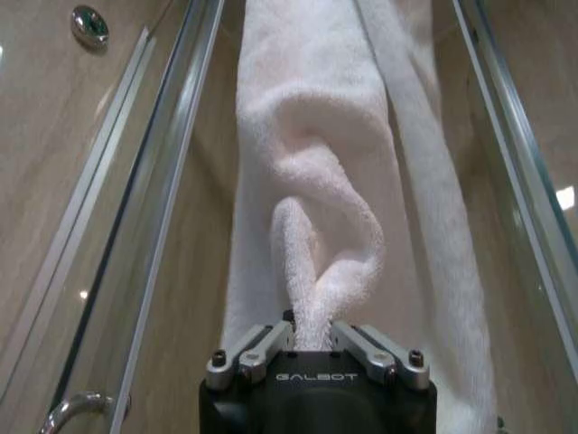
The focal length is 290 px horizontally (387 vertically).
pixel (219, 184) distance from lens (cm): 108.6
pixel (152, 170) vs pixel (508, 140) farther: pixel (508, 140)
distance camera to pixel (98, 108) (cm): 80.0
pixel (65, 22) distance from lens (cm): 79.0
